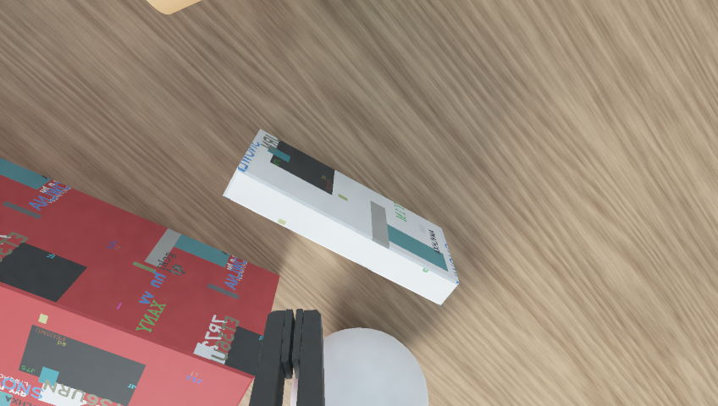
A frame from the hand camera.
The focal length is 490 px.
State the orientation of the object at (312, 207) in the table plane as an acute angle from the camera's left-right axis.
around 31 deg
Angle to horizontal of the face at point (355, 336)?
around 76 deg
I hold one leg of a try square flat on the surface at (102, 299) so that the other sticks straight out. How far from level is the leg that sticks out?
around 0 deg
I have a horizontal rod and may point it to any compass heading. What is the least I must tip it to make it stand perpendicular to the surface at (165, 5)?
around 29 deg
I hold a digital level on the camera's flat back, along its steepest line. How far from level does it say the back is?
around 26 deg
